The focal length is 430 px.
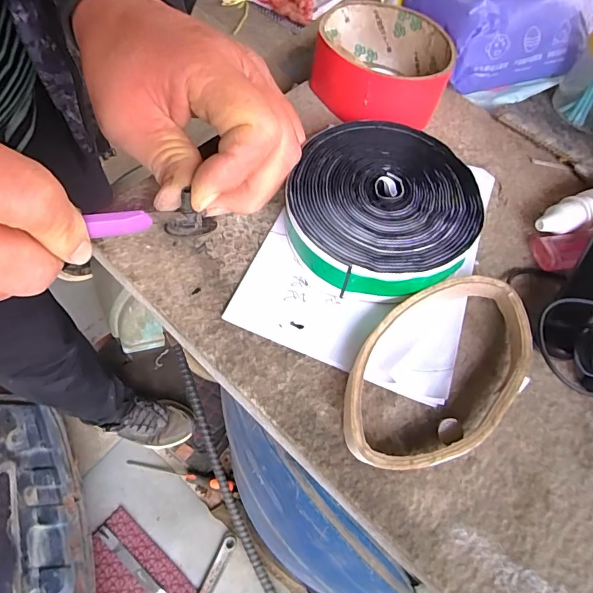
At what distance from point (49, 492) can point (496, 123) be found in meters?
1.070

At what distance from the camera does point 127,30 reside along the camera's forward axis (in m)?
0.196

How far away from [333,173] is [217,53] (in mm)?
75

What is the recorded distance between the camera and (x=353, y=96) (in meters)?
0.249

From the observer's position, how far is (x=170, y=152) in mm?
206

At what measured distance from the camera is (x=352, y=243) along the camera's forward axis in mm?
192

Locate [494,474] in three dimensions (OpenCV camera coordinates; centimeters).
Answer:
(8.0, 7.2, 17.3)

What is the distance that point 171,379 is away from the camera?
3.815 feet

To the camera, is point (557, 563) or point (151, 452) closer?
point (557, 563)

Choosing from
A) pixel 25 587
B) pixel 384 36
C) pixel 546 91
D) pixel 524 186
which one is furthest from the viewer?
pixel 25 587

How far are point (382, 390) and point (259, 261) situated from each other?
8.6cm

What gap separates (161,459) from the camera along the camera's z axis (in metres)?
1.057

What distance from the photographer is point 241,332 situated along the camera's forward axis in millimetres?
196

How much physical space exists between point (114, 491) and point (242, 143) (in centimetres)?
106.2

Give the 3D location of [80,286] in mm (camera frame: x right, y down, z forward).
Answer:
(-610, -28, 1205)

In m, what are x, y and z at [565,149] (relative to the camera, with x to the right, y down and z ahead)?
(0.168, -0.091, 0.265)

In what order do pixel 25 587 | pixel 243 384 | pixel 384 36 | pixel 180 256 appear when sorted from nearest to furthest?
pixel 243 384 → pixel 180 256 → pixel 384 36 → pixel 25 587

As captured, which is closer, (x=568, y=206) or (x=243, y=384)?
(x=243, y=384)

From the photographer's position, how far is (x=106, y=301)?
3.345 feet

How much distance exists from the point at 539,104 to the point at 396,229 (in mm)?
218

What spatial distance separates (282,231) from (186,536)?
3.118ft

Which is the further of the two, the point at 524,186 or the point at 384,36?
the point at 384,36

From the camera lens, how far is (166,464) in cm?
105.2
